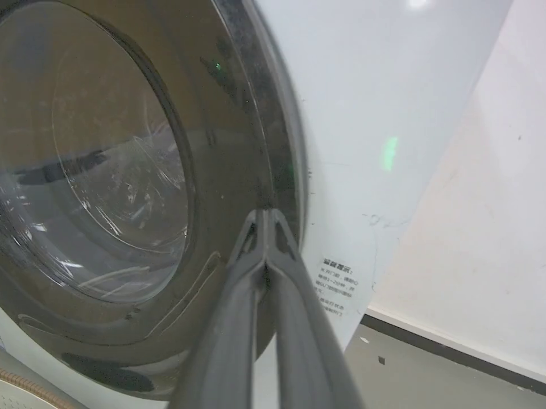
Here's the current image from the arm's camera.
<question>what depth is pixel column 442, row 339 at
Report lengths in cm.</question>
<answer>76.8 centimeters.</answer>
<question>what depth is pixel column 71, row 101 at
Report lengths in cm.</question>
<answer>26.6 centimeters.</answer>
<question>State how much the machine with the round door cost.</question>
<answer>Can't tell the price from a photo.</answer>
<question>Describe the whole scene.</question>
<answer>A white front-loading washing machine with a round, dark-rimmed glass door fills much of the view, with a small printed label on its front. A grey two-fingered gripper reaches in from the bottom edge. A pale wall and a grey floor are visible on the right.</answer>
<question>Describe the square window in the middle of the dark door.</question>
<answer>It's round, not square, and transparent.</answer>
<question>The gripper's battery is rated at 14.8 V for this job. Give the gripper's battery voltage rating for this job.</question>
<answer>The gripper's battery is rated at 14.8 V.</answer>
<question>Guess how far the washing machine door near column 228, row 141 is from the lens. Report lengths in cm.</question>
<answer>17.5 centimeters.</answer>
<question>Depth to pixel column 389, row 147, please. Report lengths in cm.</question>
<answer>17.6 centimeters.</answer>
